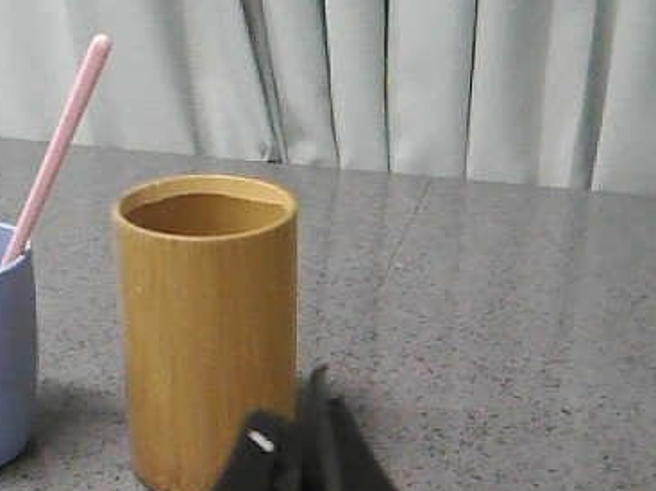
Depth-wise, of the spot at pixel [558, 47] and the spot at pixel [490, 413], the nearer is the spot at pixel [490, 413].
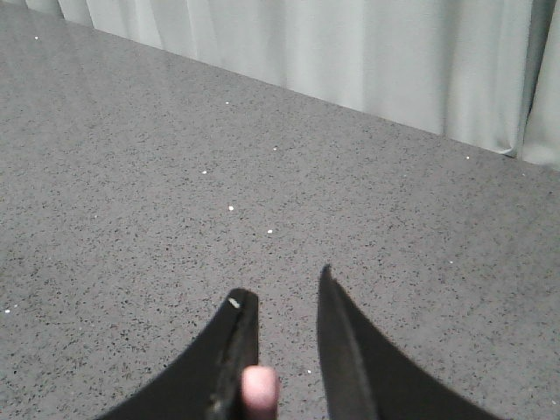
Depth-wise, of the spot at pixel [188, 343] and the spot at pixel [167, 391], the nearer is the spot at pixel [167, 391].
